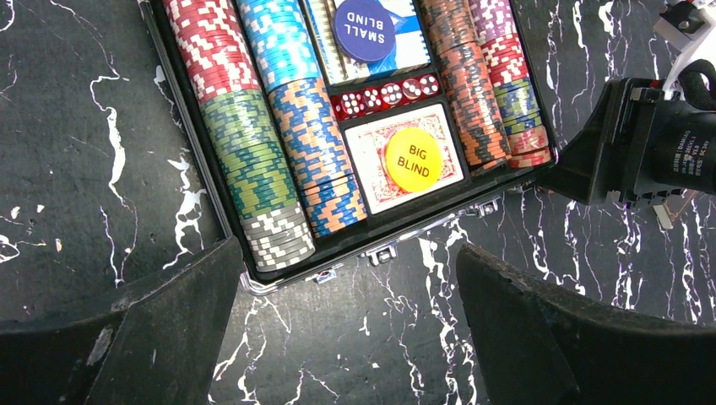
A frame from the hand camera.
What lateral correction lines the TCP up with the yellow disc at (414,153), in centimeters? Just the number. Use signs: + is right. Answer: 4.9
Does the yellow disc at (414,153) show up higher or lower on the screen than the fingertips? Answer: higher
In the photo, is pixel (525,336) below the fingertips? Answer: yes
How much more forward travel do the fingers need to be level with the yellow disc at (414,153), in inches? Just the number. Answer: 4.9
